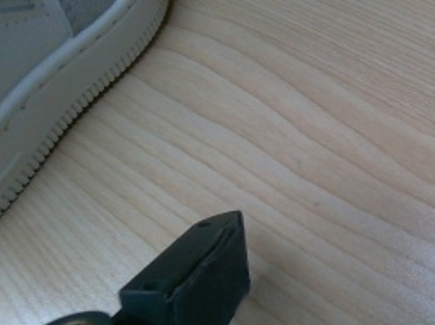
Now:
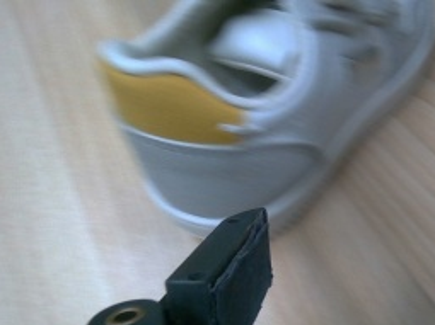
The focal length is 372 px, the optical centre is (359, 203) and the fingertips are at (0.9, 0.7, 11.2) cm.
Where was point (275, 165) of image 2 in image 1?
out of view
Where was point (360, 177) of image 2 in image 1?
[87, 152]
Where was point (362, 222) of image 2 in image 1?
[90, 201]
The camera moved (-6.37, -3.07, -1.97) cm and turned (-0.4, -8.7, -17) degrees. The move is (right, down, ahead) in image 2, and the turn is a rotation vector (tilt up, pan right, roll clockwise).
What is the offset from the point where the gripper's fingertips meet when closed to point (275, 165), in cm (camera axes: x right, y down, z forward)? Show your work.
Same point in image 1: out of view, so can't triangulate
Estimated depth ≈ 13.4 cm
Right of the camera = (x − centre x) × depth / focal length = (275 − 359) × 13.4 / 372 = -3.0 cm
Down from the camera = (y − centre y) × depth / focal length = (165 − 203) × 13.4 / 372 = -1.4 cm
Offset = (right, down, depth) − fingertips = (-3.0, -1.4, 13.4) − (0.9, 0.7, 11.2) = (-3.9, -2.1, 2.2) cm
Between the fingers? no
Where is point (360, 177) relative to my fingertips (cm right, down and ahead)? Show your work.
Same point in image 1: (87, 152)
Lens distortion: small
With the camera's turn undone = (87, 152) rotated by (0.4, 8.7, 17) degrees = (188, 91)
Parallax in x = 188 − 360 = -172 px
Pixels from centre = 188 − 359 = -171 px
Depth = (focal length × move right − pixels from centre × move ahead) / parallax = (372 × (-6.37) − (-171) × (-1.97)) / (-172) = (-2369.64 − 336.87) / (-172) = -2706.51 / (-172) = 15.7 cm
Right of the camera = (x − centre x) × depth / focal length = (360 − 359) × 15.7 / 372 = 0.0 cm
Down from the camera = (y − centre y) × depth / focal length = (177 − 203) × 15.7 / 372 = -1.1 cm
Offset = (right, down, depth) − fingertips = (0.0, -1.1, 15.7) − (0.9, 0.7, 11.2) = (-0.9, -1.8, 4.5) cm
Between the fingers? no
